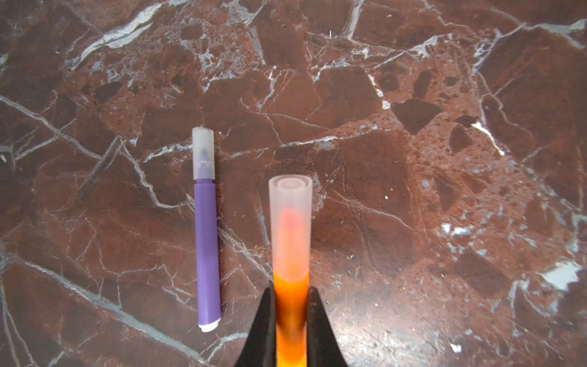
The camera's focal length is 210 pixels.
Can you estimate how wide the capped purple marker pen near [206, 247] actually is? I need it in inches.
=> 0.6 in.
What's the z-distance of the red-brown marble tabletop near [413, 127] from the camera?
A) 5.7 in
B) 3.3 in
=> A)
